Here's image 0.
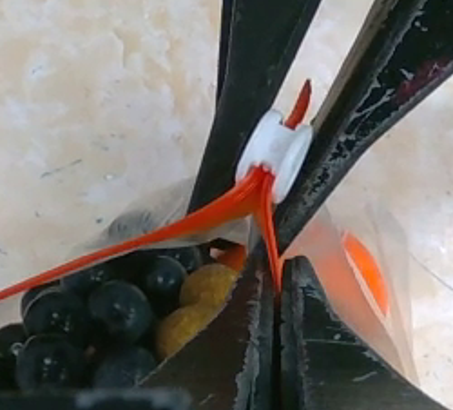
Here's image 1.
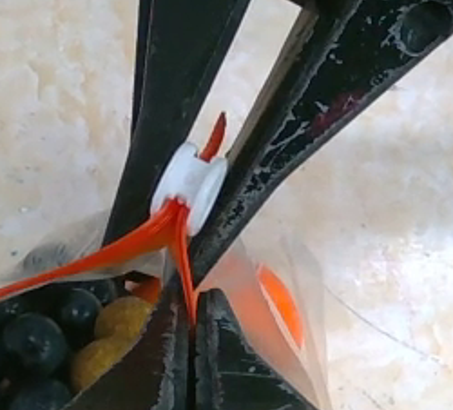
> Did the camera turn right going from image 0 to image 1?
Yes.
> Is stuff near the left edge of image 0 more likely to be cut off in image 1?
Yes.
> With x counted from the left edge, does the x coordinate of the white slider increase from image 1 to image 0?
Yes.
